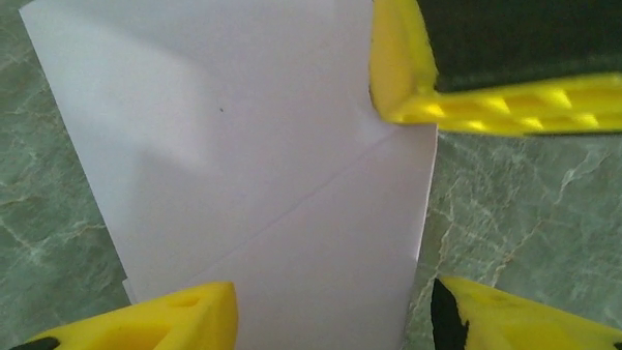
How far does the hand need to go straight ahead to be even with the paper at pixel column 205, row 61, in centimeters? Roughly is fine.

9 cm

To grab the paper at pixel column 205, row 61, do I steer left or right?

left

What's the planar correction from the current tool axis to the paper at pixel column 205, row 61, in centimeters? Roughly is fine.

left 5 cm, up 3 cm

